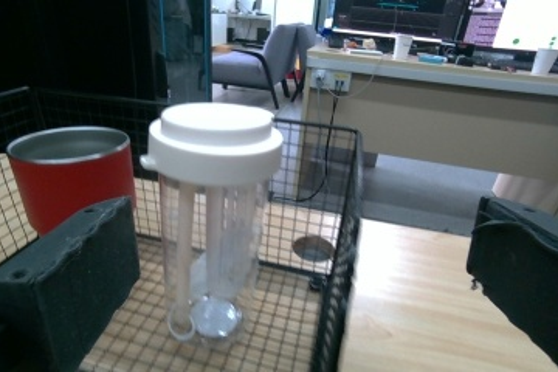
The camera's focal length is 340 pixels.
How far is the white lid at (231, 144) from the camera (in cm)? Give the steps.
Real span ~ 8.1 cm
Edge pixels: (149, 144), (281, 144)
Span in pixels = 281 - 149 = 132 px
Depth = focal length * real span / span in pixels = 340 * 8.1 / 132 = 20.9 cm
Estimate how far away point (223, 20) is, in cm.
456.7
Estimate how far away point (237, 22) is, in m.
4.646
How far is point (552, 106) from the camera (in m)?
1.356
